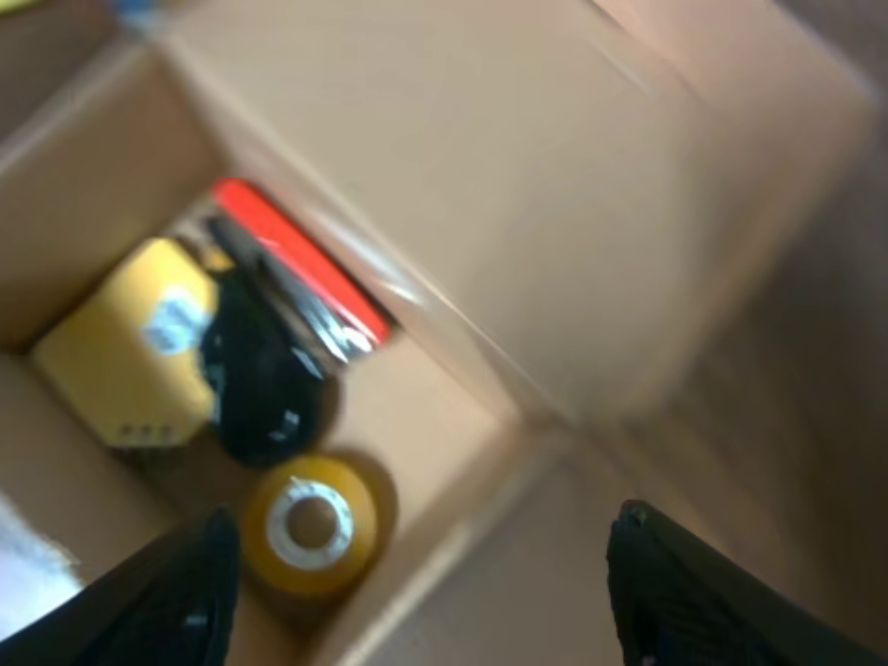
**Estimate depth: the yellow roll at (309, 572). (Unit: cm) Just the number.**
25.4

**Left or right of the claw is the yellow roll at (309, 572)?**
left

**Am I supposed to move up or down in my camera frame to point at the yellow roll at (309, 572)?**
down

